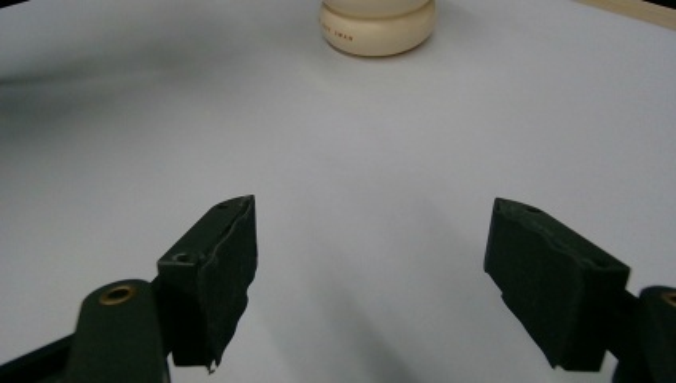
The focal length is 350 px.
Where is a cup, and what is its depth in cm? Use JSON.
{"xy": [378, 24], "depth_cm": 27.1}
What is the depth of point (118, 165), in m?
0.242
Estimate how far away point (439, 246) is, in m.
0.180
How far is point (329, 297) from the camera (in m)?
0.169
